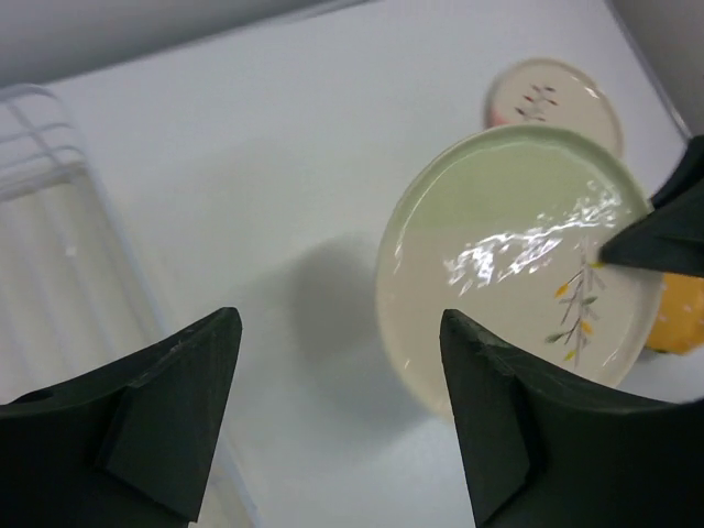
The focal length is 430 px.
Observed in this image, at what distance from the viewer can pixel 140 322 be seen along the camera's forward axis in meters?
0.41

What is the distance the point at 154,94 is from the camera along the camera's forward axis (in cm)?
45.3

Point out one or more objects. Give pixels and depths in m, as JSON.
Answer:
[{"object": "rack", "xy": [43, 220], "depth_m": 0.403}, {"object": "cream plate", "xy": [516, 253], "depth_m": 0.275}]

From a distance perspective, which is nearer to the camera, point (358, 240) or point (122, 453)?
point (122, 453)

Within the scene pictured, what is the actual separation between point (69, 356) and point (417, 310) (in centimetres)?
32.6

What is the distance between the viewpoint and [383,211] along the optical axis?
0.49m

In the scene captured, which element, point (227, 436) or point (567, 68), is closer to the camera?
point (227, 436)

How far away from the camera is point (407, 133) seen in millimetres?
521

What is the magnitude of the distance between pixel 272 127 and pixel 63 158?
0.689 ft

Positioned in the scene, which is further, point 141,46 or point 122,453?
point 141,46

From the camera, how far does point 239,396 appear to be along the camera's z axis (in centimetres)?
42.0

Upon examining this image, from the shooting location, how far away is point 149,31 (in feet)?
1.50

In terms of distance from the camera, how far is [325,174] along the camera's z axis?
48.4 cm

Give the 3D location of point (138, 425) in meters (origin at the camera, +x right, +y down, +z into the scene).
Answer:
(-0.042, 0.030, 0.082)

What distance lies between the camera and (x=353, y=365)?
0.45 m

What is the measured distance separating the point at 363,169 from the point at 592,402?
451 mm

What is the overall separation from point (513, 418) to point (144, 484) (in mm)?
73

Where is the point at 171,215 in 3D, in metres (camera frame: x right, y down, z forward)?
(-0.186, -0.056, 0.434)
